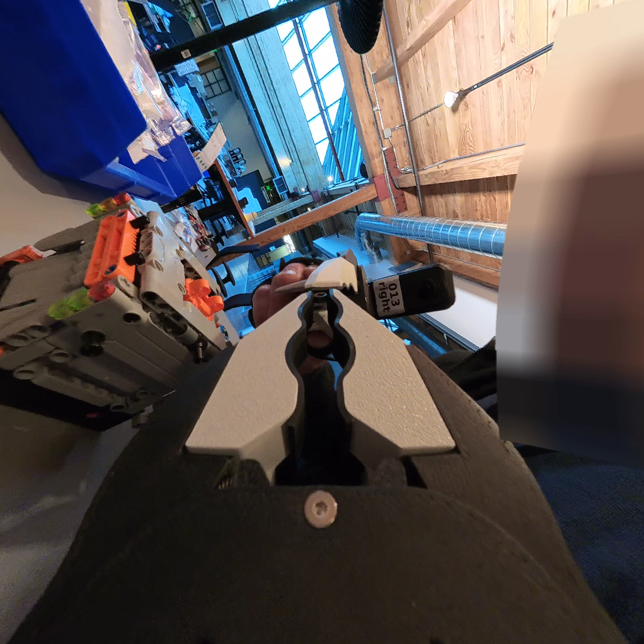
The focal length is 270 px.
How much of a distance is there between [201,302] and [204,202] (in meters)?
5.267

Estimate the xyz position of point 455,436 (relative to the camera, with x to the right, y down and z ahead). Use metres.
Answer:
(0.032, 0.028, 0.066)

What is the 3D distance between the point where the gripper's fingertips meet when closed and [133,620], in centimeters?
13.0

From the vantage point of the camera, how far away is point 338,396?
0.076m

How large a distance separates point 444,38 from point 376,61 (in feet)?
3.549

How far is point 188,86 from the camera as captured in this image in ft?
15.435

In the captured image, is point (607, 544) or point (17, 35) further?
point (17, 35)

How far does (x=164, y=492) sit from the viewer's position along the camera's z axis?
0.055 metres

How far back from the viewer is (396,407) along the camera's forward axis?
0.073 meters

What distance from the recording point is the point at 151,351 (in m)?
0.126

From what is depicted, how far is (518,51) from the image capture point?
2072 mm

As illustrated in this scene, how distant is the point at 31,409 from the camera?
5.69 inches

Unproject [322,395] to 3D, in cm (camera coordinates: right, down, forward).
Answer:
(0.1, 9.5, 35.1)

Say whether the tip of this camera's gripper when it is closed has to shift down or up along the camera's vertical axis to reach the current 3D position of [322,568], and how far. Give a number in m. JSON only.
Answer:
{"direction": "down", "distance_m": 0.054}

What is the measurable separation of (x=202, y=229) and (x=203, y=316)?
237.6cm

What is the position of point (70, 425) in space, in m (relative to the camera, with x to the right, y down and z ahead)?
(-0.153, 0.063, 0.164)

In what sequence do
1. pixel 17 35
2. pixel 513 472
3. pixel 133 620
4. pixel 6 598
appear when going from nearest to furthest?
pixel 133 620
pixel 513 472
pixel 6 598
pixel 17 35

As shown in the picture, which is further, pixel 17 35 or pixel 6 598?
pixel 17 35

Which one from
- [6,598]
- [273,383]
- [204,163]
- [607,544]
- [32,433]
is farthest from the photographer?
[204,163]

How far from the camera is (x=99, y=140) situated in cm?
23.1

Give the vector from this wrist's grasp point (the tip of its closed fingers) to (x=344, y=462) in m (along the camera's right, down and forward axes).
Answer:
(0.028, 0.190, 0.184)

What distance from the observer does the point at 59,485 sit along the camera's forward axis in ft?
0.474

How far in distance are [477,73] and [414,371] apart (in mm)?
3541

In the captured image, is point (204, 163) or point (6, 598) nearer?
point (6, 598)

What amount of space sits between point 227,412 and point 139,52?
1.672ft

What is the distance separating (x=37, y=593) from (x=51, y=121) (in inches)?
12.62

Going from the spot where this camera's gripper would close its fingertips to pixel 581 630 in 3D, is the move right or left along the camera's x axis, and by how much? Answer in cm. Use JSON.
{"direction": "right", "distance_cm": 3.7}
